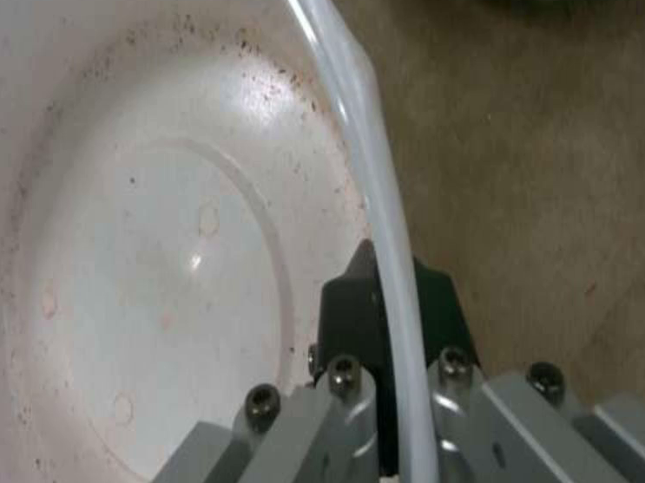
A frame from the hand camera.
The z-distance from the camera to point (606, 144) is 23.9 inches.
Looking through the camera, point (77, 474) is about 7.5 inches away.
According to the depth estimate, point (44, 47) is 6.9 inches from the camera.
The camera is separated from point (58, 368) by 7.7 inches.
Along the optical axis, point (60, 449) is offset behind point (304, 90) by 1.1 inches.
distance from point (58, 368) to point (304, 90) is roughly 5.7 inches
